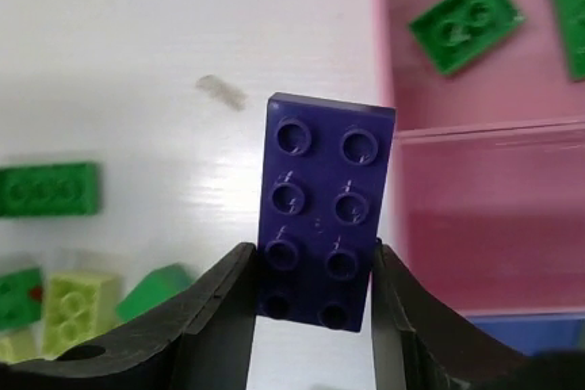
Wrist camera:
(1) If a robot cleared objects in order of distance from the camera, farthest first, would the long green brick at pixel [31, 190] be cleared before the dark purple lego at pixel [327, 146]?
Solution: Yes.
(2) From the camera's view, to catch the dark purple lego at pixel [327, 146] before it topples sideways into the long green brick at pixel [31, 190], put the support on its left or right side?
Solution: Left.
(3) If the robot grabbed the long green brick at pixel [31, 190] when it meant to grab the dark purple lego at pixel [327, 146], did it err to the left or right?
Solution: Left.
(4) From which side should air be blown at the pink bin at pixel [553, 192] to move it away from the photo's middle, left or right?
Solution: Left.
